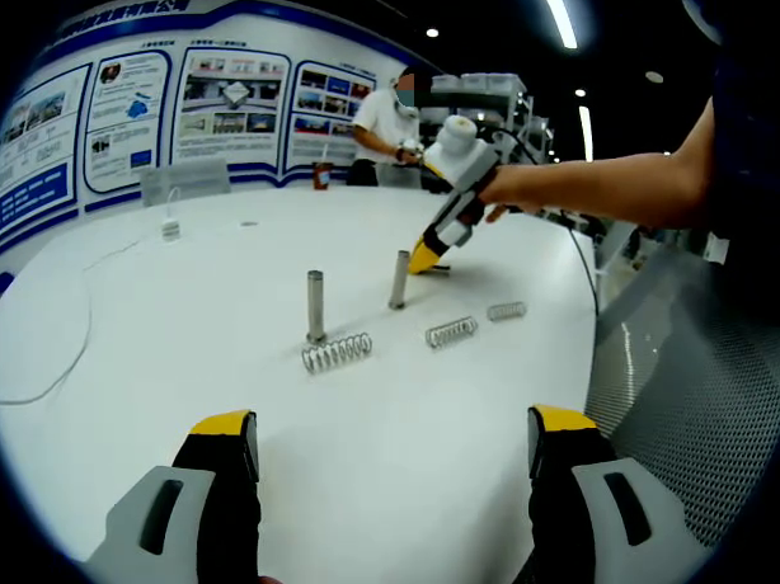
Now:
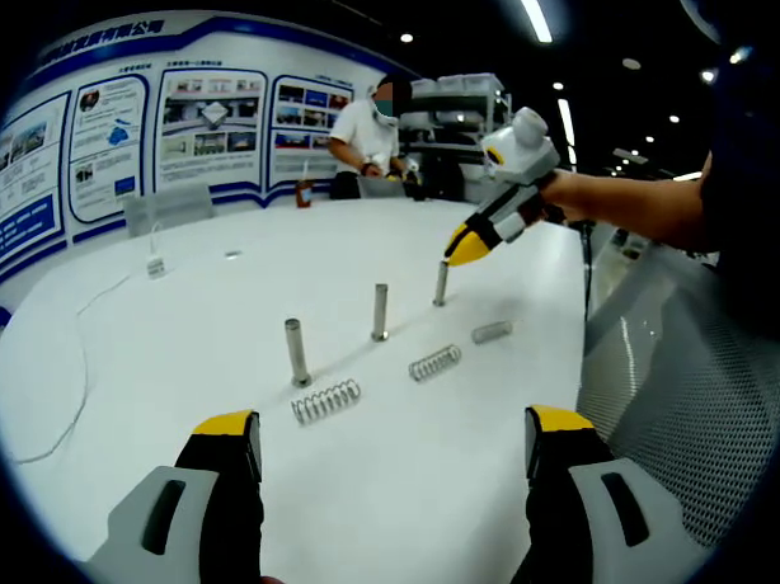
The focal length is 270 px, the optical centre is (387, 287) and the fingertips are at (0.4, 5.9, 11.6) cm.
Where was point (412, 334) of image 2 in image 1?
[428, 306]
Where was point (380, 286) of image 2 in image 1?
[403, 252]
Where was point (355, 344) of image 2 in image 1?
[371, 311]
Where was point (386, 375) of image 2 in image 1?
[401, 339]
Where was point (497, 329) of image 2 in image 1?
[511, 309]
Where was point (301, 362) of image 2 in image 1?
[319, 318]
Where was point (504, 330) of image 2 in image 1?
[518, 312]
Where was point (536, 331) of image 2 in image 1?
[549, 318]
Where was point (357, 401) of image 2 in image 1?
[370, 357]
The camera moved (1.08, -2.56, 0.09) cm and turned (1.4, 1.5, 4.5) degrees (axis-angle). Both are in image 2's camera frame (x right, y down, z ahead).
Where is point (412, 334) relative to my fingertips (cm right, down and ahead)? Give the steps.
Match in image 1: (428, 306)
Lens distortion: small
Corrected for the turn = (428, 306) rotated by (-1.4, -1.5, -4.5) degrees = (422, 310)
Shift in y = 310 - 334 = -24 px
Pixels from centre = 310 - 287 = 23 px
Depth = (focal length * move down - pixels from centre * move ahead) / shift = (270 * (-2.56) - 23 * 0.09) / (-24) = (-691.2 - 2.07) / (-24) = -693.27 / (-24) = 28.9 cm
Right of the camera = (x - centre x) * depth / focal length = (412 - 387) * 28.9 / 270 = 2.7 cm
Down from the camera = (y - centre y) * depth / focal length = (334 - 287) * 28.9 / 270 = 5.0 cm
Offset = (right, down, depth) - fingertips = (2.7, 5.0, 28.9) - (0.4, 5.9, 11.6) = (2.3, -0.9, 17.3) cm
Between the fingers? no
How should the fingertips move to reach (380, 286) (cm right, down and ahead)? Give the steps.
Match in image 1: (403, 252)
Lens distortion: small
Corrected for the turn = (403, 252) rotated by (-1.4, -1.5, -4.5) degrees = (393, 258)
Shift in y = 258 - 286 = -28 px
Pixels from centre = 258 - 287 = -29 px
Depth = (focal length * move down - pixels from centre * move ahead) / shift = (270 * (-2.56) - (-29) * 0.09) / (-28) = (-691.2 - (-2.61)) / (-28) = -688.59 / (-28) = 24.6 cm
Right of the camera = (x - centre x) * depth / focal length = (380 - 387) * 24.6 / 270 = -0.6 cm
Down from the camera = (y - centre y) * depth / focal length = (286 - 287) * 24.6 / 270 = -0.1 cm
Offset = (right, down, depth) - fingertips = (-0.6, -0.1, 24.6) - (0.4, 5.9, 11.6) = (-1.0, -6.0, 13.0) cm
Between the fingers? no
